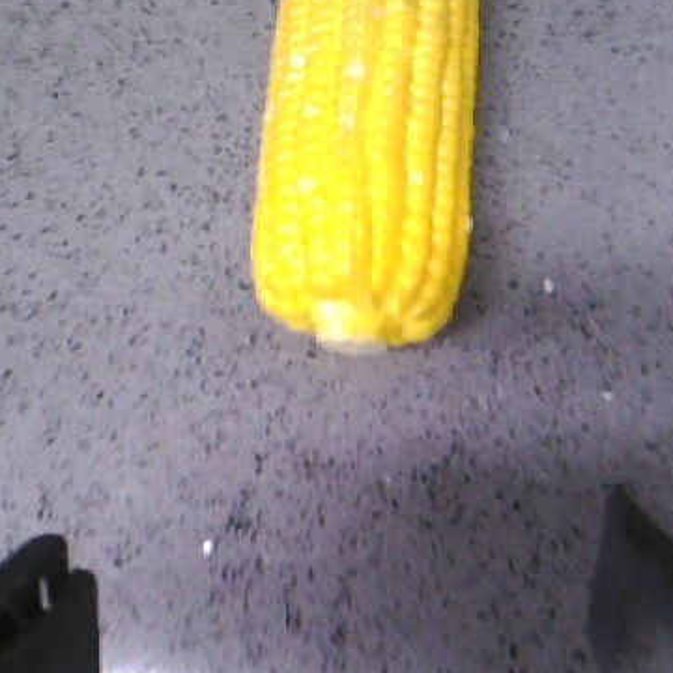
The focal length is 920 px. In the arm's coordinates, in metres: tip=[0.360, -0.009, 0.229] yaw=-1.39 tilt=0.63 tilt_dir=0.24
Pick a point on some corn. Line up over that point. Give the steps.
Corn: at (367, 150)
Where the gripper would land: (361, 595)
Error right in the picture ≈ 0.004 m
Error up in the picture ≈ 0.095 m
Picture right, in the arm's axes = (cos(yaw), sin(yaw)) = (cos(-1.39), sin(-1.39)) = (0.180, -0.984)
Picture up, in the arm's axes = (-sin(yaw), cos(yaw)) = (0.984, 0.180)
Move = error right × picture right + error up × picture up = 0.004 × (0.180, -0.984) + 0.095 × (0.984, 0.180) = (0.094, 0.013) m
Goal = tip + move = (0.360, -0.009) + (0.094, 0.013) = (0.454, 0.004) m
Length of the move = √(0.094² + 0.013²) = 0.095 m
Already lined up (within 0.02 m)? 0.095 ≥ 0.02, so no
